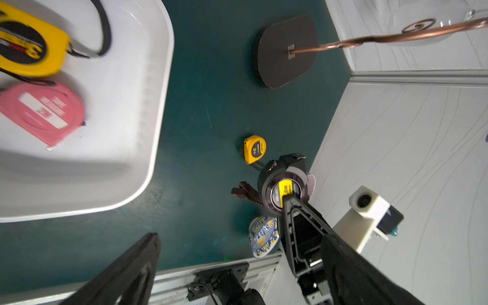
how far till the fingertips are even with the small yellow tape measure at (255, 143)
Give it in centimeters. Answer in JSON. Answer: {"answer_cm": 28.8}
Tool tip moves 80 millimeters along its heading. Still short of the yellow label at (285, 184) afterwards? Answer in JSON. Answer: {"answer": true}
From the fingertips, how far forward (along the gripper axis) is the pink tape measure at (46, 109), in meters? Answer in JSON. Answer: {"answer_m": 0.118}
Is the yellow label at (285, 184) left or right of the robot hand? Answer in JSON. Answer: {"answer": "right"}
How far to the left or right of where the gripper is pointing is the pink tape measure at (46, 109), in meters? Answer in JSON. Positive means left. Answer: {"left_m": 0.209}
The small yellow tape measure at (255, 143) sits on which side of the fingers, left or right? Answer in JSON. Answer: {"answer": "right"}
